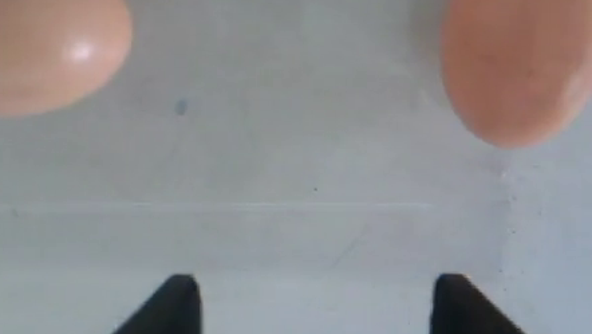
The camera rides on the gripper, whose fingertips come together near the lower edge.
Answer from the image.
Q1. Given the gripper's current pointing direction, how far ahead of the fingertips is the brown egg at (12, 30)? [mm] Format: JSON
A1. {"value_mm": 44}

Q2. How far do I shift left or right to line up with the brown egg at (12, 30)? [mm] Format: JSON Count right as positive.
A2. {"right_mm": -66}

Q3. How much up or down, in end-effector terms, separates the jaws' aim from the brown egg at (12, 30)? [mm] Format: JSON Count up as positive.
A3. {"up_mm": 45}

